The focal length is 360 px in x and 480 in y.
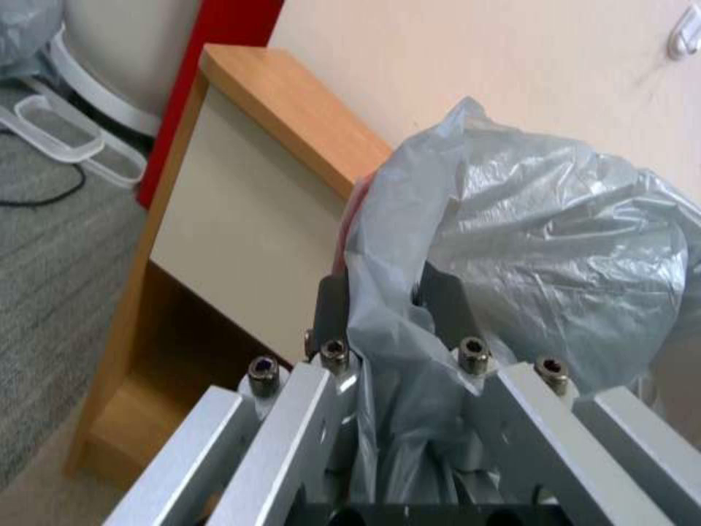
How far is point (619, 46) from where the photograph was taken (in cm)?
58.5

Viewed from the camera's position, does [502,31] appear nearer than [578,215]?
No

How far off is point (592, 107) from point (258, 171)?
1.985 ft

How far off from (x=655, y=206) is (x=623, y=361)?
0.158 feet

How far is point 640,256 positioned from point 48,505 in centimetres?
57.9

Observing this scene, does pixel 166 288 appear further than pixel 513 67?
No

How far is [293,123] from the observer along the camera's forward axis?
0.30 m

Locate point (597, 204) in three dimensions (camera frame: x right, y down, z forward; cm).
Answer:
(9.6, -1.7, 13.7)

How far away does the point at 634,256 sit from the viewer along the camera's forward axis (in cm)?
13.6

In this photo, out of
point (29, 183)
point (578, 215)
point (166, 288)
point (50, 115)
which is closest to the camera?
point (578, 215)

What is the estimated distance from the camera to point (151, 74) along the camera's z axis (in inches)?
34.13

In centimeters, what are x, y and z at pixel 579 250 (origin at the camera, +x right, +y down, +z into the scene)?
(8.8, -0.4, 13.5)

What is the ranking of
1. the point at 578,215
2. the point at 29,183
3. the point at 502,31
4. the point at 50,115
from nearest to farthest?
the point at 578,215 → the point at 502,31 → the point at 29,183 → the point at 50,115

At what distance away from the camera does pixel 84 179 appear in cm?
77.1

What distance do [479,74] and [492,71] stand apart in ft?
0.07

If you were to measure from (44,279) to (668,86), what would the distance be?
1073 millimetres

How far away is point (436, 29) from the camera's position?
58.3 centimetres

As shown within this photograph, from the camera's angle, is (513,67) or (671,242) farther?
(513,67)

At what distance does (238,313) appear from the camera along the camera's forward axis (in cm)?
35.7

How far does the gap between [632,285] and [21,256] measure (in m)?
0.78

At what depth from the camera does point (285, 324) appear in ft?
1.17

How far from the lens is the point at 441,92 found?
613 millimetres

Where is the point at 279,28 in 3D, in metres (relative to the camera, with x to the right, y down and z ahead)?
(-0.118, -0.292, 0.589)
